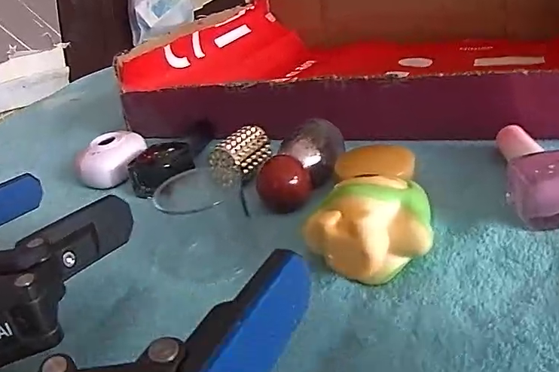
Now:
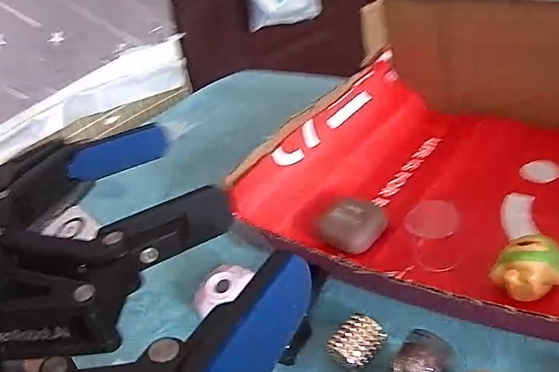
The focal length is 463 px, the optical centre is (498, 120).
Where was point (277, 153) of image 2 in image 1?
[167, 52]
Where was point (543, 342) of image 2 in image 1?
[438, 140]
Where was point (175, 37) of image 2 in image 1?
[60, 45]
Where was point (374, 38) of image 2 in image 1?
out of view
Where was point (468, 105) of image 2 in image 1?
[343, 35]
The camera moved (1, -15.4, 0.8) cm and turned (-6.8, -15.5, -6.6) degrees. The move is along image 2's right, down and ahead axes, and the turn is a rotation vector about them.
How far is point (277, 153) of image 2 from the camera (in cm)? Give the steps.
Same point in image 1: (167, 52)
Lens distortion: too large to triangulate
Depth: about 35.7 cm
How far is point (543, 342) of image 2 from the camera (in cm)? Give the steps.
Same point in image 1: (438, 140)
Lens distortion: too large to triangulate
Depth: about 25.7 cm
